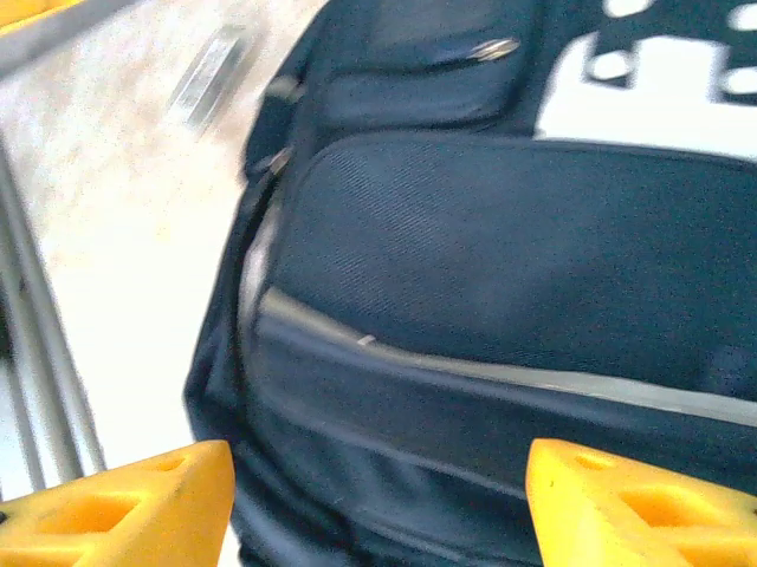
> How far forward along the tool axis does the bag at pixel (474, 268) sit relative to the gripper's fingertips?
around 13.0 cm
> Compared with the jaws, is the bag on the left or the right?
right
